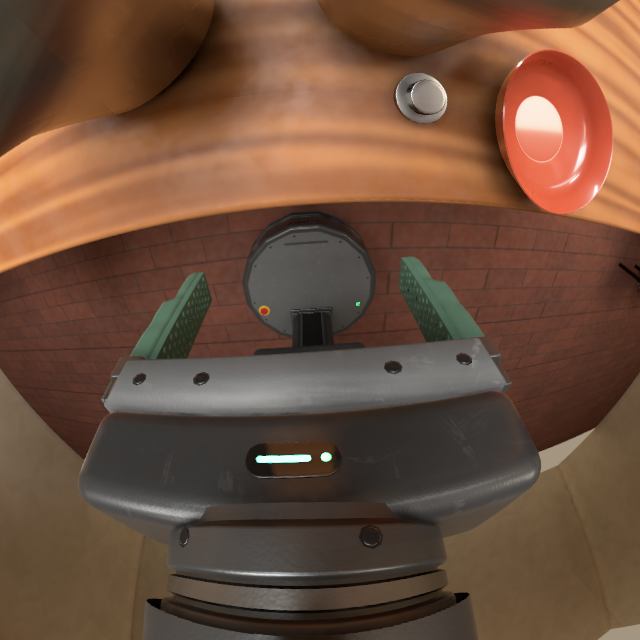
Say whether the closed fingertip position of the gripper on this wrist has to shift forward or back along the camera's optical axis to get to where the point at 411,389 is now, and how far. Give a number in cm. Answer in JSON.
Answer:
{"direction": "back", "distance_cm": 9.6}

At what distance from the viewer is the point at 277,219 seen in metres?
1.236

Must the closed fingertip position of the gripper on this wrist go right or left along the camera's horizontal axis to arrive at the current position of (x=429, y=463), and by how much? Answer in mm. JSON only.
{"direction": "right", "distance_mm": 31}

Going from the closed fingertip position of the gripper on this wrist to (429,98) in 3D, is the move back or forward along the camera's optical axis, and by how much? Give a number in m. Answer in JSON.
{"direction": "forward", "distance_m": 0.040}

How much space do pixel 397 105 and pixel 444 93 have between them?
5.4cm

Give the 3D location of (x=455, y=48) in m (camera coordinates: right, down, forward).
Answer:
(0.138, -0.277, 0.181)

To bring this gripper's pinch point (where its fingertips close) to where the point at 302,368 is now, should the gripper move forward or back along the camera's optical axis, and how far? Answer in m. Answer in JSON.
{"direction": "back", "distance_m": 0.088}

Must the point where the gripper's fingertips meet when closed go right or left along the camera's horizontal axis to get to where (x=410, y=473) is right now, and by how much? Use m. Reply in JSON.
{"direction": "right", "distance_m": 0.027}

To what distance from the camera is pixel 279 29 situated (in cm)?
17.4

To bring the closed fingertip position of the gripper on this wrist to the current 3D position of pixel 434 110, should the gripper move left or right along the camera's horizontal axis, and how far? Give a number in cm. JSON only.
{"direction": "right", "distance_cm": 11.7}

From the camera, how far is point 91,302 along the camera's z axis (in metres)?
1.419

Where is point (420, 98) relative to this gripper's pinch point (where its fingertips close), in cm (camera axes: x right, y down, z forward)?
(10.2, -18.1, 4.1)

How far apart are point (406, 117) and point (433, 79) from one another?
53 mm

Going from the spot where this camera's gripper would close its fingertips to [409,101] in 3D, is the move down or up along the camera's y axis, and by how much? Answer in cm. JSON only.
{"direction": "up", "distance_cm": 18.2}

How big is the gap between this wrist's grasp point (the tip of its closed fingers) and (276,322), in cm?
112.0

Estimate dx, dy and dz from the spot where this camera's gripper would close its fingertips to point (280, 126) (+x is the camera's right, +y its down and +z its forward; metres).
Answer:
(-0.029, -0.164, 0.076)

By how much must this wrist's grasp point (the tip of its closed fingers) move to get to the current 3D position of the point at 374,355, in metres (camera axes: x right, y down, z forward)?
(0.024, 0.033, -0.086)

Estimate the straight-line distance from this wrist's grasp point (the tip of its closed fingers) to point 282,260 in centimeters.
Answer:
96.0

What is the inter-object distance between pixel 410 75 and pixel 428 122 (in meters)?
0.052

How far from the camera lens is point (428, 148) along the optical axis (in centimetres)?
25.3
